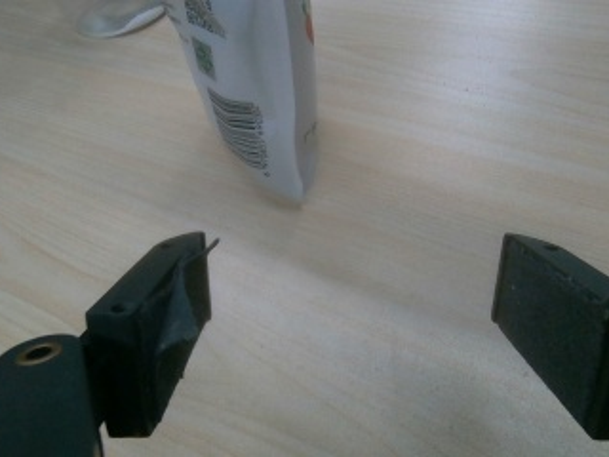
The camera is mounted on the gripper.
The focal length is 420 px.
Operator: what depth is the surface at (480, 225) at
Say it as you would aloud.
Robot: sixteen centimetres
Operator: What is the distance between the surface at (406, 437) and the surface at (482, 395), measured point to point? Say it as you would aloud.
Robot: three centimetres
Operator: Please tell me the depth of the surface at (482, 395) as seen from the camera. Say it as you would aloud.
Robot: thirteen centimetres
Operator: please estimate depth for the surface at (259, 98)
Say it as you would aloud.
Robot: fourteen centimetres
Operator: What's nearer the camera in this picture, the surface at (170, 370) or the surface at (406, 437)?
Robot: the surface at (170, 370)
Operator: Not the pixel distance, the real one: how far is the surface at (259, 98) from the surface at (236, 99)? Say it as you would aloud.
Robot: one centimetre
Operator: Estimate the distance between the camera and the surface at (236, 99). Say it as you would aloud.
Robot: fifteen centimetres
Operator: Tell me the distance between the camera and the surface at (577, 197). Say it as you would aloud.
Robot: sixteen centimetres
